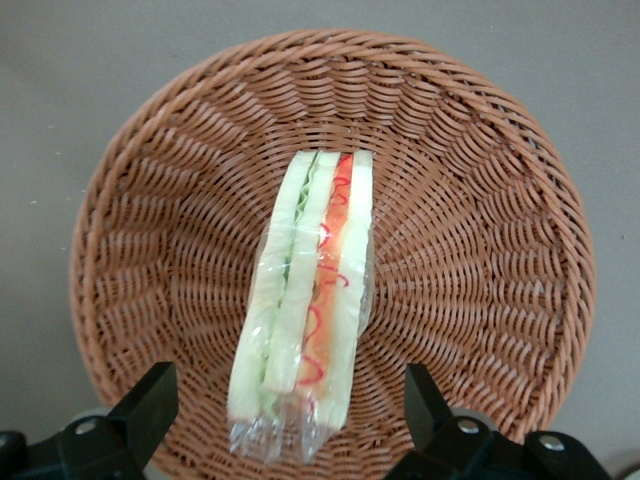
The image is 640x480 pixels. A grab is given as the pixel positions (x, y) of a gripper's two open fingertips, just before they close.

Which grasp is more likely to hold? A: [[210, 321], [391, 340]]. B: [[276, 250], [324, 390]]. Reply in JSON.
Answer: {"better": "A", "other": "finger_hits_object"}

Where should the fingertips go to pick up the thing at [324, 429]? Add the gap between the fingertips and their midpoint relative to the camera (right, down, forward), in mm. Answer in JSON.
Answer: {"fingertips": [[225, 317], [377, 328]], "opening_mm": 68, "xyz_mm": [-9, 34, 171]}

